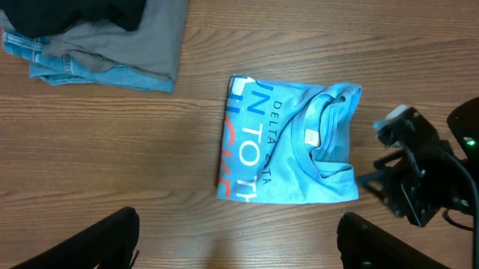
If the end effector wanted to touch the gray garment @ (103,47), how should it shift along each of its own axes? Move the gripper 19.4 centimetres left, 3.4 centimetres up and 29.0 centimetres forward.
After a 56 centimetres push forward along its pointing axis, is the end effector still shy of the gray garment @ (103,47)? No
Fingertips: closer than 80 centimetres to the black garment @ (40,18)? Yes
